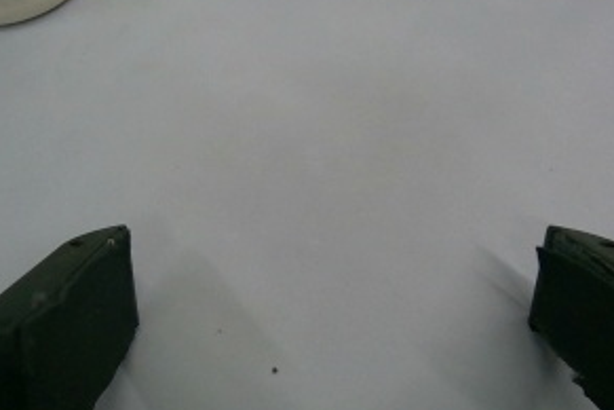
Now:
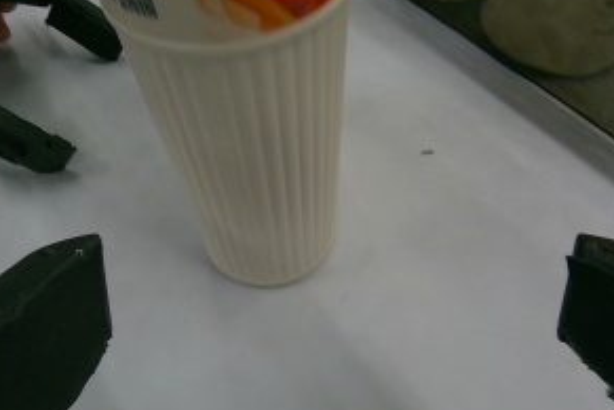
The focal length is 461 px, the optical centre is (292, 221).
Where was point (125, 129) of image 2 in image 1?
out of view
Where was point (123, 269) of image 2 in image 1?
out of view
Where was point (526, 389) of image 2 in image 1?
[345, 90]
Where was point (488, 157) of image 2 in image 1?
out of view
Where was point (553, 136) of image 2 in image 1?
out of view
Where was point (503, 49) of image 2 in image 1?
out of view
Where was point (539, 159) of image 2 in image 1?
out of view
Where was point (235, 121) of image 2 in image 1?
out of view
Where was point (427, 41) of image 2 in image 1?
out of view
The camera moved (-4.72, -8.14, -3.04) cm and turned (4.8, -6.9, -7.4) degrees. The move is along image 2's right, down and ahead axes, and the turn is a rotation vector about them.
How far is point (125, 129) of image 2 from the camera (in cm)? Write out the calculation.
Same point in image 1: out of view, so can't triangulate
Depth by eye ≈ 23.7 cm
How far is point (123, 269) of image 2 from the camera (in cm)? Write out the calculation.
Same point in image 1: out of view, so can't triangulate
Depth by eye ≈ 19.3 cm
